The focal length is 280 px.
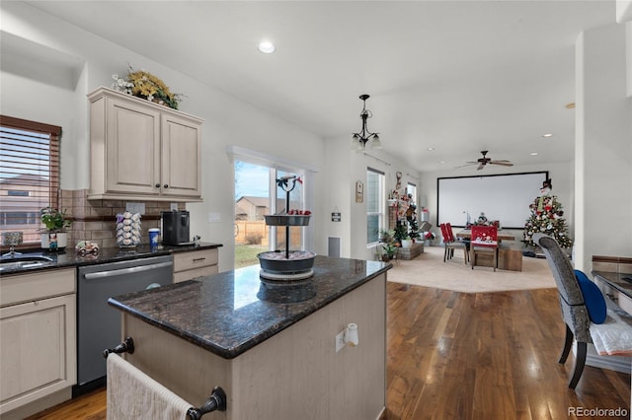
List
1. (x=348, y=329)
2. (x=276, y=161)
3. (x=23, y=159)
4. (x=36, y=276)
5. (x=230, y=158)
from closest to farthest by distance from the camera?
(x=348, y=329), (x=36, y=276), (x=23, y=159), (x=230, y=158), (x=276, y=161)

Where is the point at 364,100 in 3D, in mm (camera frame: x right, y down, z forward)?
(630, -1420, 3660)

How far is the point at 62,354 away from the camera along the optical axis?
178 cm

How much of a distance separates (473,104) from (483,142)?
247 centimetres

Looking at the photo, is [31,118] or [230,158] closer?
[31,118]

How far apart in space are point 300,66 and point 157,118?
1.44m

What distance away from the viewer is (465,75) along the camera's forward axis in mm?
3029

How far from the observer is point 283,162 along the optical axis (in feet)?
14.4

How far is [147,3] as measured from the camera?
2.00m

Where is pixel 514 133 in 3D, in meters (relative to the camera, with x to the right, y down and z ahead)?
(3.68, -1.42, 5.25)

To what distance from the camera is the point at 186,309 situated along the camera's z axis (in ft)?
3.32

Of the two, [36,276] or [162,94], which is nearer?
[36,276]

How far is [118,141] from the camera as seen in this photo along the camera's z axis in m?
2.28

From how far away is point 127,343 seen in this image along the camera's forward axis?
3.48ft

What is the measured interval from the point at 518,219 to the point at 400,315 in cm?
757

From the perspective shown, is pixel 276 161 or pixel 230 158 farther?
pixel 276 161

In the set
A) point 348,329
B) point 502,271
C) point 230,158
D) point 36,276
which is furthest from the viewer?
point 502,271

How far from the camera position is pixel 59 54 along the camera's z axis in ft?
7.22

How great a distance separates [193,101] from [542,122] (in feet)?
17.2

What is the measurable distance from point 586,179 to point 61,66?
14.3 ft

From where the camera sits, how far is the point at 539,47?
2.51 meters

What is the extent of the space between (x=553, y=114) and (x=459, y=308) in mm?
3214

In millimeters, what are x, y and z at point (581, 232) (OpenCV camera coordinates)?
(2162, 181, 2314)
